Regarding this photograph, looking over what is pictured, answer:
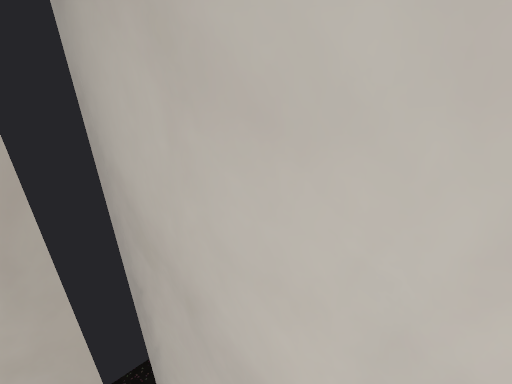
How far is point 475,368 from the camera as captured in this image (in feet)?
0.871

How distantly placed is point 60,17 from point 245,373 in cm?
66.7

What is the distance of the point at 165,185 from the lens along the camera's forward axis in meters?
0.580

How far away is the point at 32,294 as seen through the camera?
0.852 meters

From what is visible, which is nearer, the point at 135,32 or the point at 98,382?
the point at 135,32

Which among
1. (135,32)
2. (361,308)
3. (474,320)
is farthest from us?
(135,32)

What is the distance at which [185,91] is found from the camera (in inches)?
16.92

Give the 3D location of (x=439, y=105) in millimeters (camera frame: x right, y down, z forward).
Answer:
(102, -48, 217)

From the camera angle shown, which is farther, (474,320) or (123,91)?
(123,91)

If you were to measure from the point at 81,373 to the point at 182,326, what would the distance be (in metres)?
0.451

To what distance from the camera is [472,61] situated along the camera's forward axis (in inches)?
7.70

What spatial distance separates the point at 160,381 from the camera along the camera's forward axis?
1.249 metres

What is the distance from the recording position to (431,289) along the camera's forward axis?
0.883 feet

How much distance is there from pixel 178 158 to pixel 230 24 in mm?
220

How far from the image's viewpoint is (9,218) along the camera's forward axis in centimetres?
75.3

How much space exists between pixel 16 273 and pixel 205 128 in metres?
0.630

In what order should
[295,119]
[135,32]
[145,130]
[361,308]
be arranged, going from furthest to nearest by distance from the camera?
[145,130] > [135,32] > [361,308] > [295,119]

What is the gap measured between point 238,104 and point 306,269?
6.69 inches

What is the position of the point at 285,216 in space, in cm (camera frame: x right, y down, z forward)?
(2.8, 2.3, 37.1)

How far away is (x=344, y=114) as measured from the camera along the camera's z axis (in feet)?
0.888

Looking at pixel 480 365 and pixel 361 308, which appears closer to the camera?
pixel 480 365

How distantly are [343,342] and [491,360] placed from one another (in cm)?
14.5

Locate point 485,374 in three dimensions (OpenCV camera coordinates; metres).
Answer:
(0.154, 0.122, 0.261)
